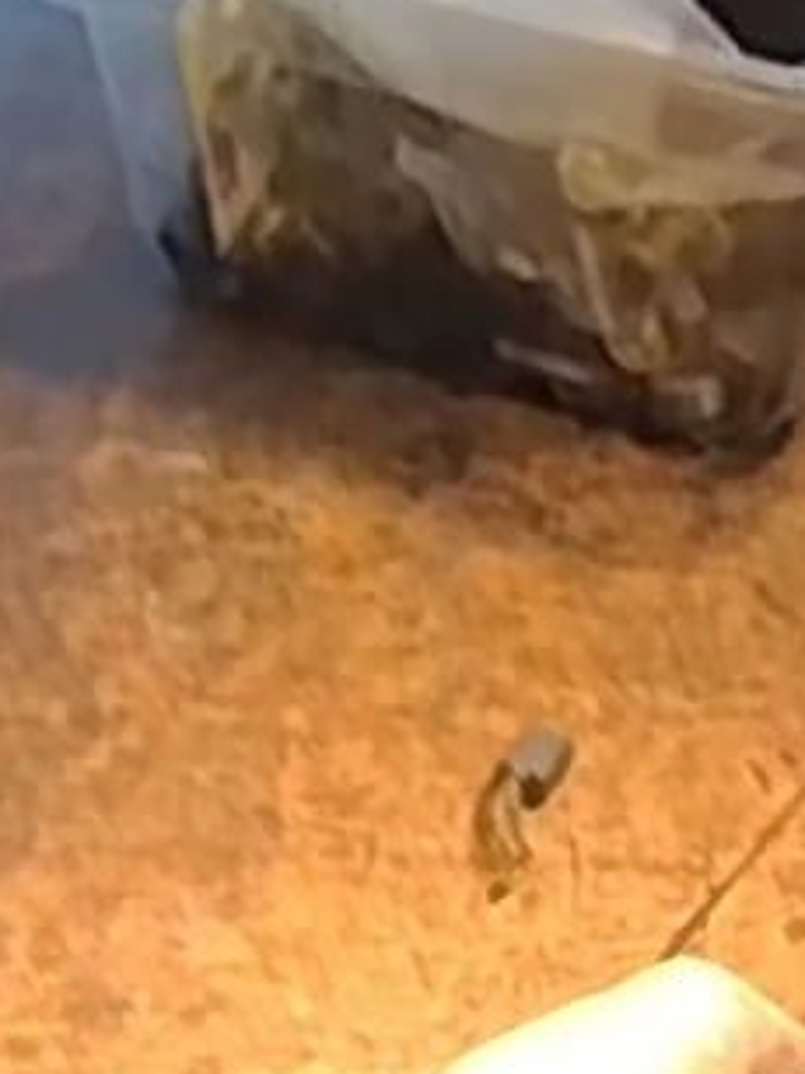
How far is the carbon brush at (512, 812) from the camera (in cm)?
37.7
